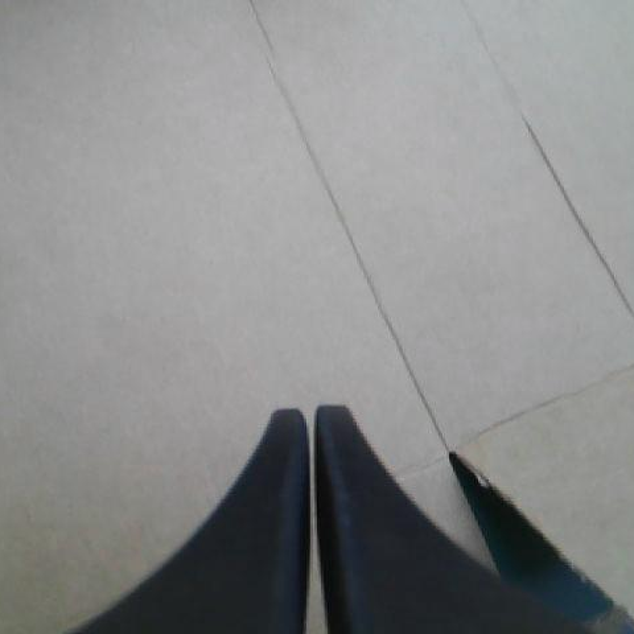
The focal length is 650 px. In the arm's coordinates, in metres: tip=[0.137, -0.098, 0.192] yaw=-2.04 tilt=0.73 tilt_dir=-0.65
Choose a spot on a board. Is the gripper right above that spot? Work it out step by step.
Board: at (151, 197)
Where the gripper would land: (265, 487)
Gap right in the picture ≈ -0.041 m
Gap up in the picture ≈ 0.103 m
Picture right, in the arm's axes = (cos(yaw), sin(yaw)) = (cos(-2.04), sin(-2.04)) = (-0.452, -0.892)
Picture up, in the arm's axes = (-sin(yaw), cos(yaw)) = (0.892, -0.452)
Move = gap right * picture right + gap up * picture up = -0.041 * (-0.452, -0.892) + 0.103 * (0.892, -0.452) = (0.110, -0.010) m
New position = tip + move = (0.137, -0.098) + (0.110, -0.010) = (0.247, -0.108) m
Length of the move = sqrt(0.110^2 + (-0.010)^2) = 0.110 m
Lined up (within 0.02 m)? 0.110 >= 0.02, so no
